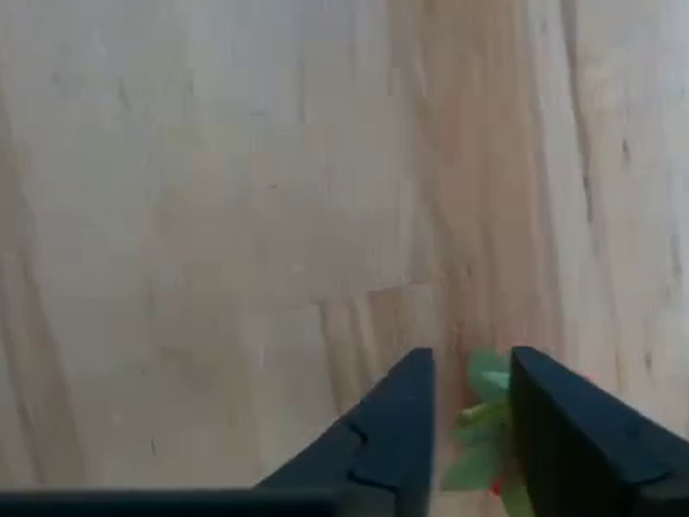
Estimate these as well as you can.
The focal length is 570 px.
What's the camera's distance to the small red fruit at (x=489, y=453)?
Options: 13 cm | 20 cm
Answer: 13 cm
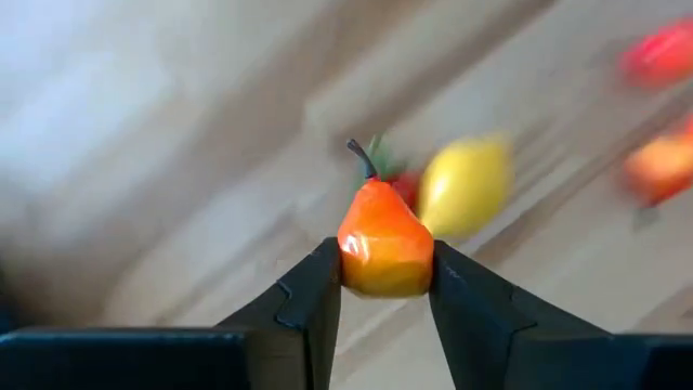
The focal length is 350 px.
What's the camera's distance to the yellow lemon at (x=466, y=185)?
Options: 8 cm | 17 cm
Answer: 17 cm
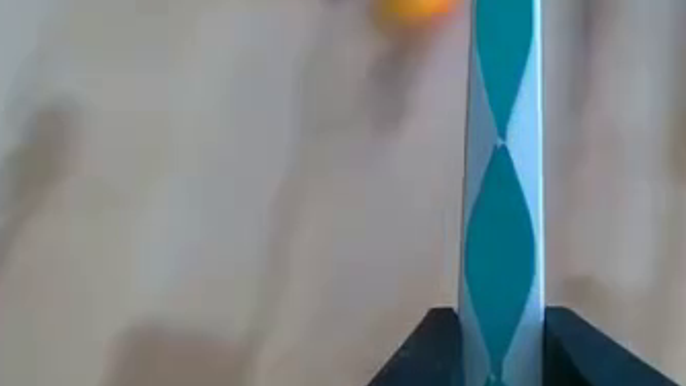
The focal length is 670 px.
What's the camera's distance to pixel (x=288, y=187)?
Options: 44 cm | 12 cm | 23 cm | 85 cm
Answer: 23 cm
